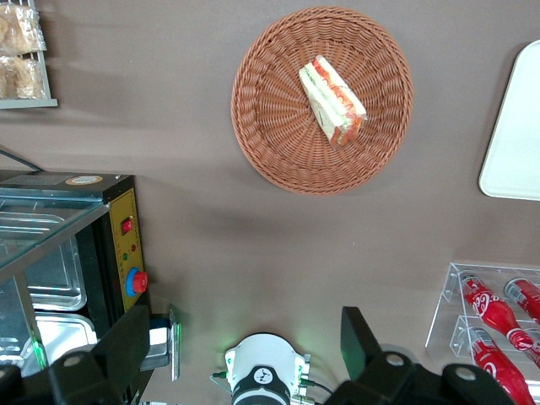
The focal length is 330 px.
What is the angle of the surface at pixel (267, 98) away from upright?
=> 88 deg
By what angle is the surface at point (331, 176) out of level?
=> 56 deg
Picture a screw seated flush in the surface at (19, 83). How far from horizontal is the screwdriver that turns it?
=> 75 deg
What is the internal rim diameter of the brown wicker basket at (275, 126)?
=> 27.4 cm
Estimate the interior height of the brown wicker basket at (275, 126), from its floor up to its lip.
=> 4.2 cm
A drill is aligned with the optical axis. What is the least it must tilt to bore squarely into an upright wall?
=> 70 deg
